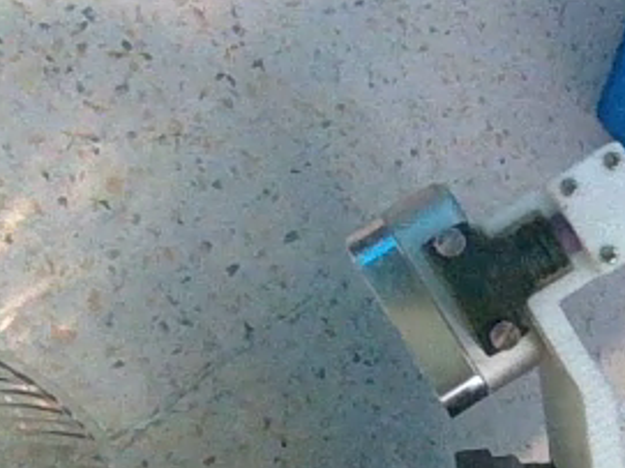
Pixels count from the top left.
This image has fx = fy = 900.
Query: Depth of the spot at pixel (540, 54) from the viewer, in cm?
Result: 29.5 cm.
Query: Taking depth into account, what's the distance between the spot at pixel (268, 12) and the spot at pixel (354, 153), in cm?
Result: 4.2 cm.
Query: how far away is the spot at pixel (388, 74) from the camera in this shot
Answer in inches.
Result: 10.2 in.
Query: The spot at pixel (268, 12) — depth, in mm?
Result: 238 mm.
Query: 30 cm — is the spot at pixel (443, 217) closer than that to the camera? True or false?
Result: True.
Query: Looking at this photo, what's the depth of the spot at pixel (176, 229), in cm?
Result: 21.8 cm.
